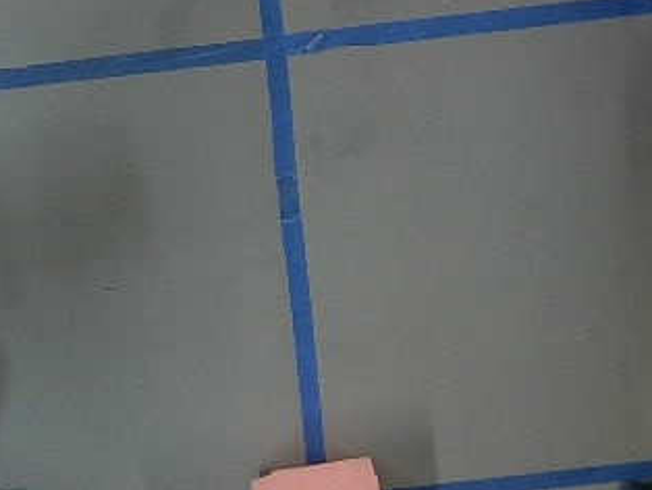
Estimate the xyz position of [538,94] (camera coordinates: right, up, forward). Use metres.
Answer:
(0.101, 0.072, 0.460)

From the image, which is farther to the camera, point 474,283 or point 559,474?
point 559,474

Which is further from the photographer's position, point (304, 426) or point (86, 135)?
point (304, 426)

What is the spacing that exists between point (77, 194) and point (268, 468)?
172 mm

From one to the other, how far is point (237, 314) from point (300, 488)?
0.090 metres

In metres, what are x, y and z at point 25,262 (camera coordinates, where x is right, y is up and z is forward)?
(-0.147, -0.009, 0.463)

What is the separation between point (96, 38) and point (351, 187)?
0.462 ft

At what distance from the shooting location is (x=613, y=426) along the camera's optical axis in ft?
1.688

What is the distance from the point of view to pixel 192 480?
50.4cm

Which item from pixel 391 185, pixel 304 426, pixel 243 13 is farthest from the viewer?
pixel 304 426

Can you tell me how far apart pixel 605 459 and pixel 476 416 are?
7.2cm

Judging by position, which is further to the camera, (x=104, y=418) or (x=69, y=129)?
(x=104, y=418)

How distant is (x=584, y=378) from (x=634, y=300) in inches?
1.87

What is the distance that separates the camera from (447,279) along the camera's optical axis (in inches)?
19.04

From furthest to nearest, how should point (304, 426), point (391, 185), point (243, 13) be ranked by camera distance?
point (304, 426), point (391, 185), point (243, 13)

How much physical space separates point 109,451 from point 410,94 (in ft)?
0.775

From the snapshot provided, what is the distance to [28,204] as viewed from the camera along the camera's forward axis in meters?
0.455

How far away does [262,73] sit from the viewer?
44.6 centimetres

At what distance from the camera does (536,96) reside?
1.510 ft

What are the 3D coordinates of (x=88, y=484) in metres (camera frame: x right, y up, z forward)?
(-0.123, -0.123, 0.501)

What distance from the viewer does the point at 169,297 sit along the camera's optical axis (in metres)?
0.475

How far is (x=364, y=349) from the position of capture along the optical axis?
0.491 m

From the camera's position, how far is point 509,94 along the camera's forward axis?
0.459m
